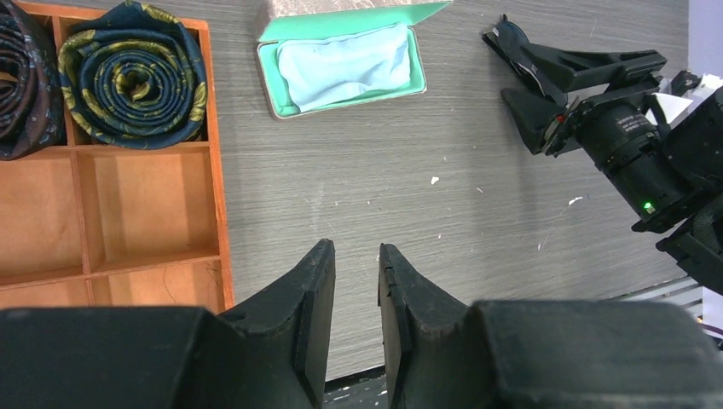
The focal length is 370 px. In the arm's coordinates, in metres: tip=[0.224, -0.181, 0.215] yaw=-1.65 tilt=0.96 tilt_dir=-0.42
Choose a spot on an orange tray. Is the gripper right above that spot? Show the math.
Orange tray: at (217, 170)
Spot straight below the gripper: (261, 229)
Gap right in the picture ≈ -0.041 m
Gap up in the picture ≈ 0.046 m
Picture right, in the arm's axes = (cos(yaw), sin(yaw)) = (cos(-1.65), sin(-1.65)) = (-0.079, -0.997)
Picture up, in the arm's axes = (-sin(yaw), cos(yaw)) = (0.997, -0.079)
Move = gap right × picture right + gap up × picture up = -0.041 × (-0.079, -0.997) + 0.046 × (0.997, -0.079) = (0.049, 0.037) m
Target = tip + move = (0.224, -0.181) + (0.049, 0.037) = (0.273, -0.144) m
Length of the move = √(0.049² + 0.037²) = 0.061 m
Lined up (within 0.02 m)? 0.061 ≥ 0.02, so no
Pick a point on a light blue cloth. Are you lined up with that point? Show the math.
Light blue cloth: at (344, 64)
Spot straight below the gripper: (261, 229)
Gap right in the picture ≈ 0.073 m
Gap up in the picture ≈ 0.155 m
Picture right, in the arm's axes = (cos(yaw), sin(yaw)) = (cos(-1.65), sin(-1.65)) = (-0.079, -0.997)
Picture up, in the arm's axes = (-sin(yaw), cos(yaw)) = (0.997, -0.079)
Move = gap right × picture right + gap up × picture up = 0.073 × (-0.079, -0.997) + 0.155 × (0.997, -0.079) = (0.149, -0.085) m
Target = tip + move = (0.224, -0.181) + (0.149, -0.085) = (0.373, -0.266) m
Length of the move = √(0.149² + (-0.085)²) = 0.172 m
Lined up (within 0.02 m)? 0.172 ≥ 0.02, so no
